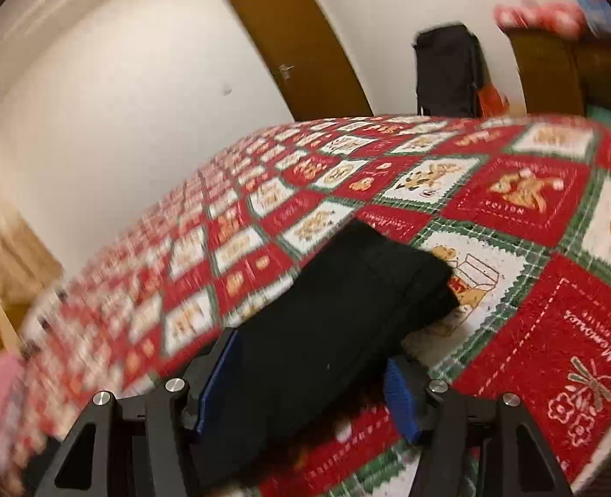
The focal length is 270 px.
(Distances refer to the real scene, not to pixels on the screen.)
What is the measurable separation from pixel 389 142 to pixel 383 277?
353mm

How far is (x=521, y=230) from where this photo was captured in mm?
114

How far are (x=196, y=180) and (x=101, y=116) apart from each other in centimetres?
149.1

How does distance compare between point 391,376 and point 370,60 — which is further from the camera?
point 370,60

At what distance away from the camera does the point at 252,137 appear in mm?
1141

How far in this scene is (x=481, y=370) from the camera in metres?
0.082

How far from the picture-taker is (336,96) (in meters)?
2.390

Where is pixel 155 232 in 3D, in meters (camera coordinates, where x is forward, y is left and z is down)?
(0.730, 0.462, -0.053)

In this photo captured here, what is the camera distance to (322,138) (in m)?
0.645

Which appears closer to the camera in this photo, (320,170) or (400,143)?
(400,143)

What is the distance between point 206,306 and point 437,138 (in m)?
0.374

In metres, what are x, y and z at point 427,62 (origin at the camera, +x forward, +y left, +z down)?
(1.505, -0.922, -1.434)

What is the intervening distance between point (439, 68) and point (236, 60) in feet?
5.616

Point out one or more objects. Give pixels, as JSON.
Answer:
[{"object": "pants", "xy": [328, 307]}]

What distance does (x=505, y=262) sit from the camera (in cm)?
10.9

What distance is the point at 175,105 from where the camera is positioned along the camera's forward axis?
1.838 metres

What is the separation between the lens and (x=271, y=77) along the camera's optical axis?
2.117 metres

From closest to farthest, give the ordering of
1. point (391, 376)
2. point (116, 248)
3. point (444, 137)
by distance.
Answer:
point (391, 376), point (444, 137), point (116, 248)
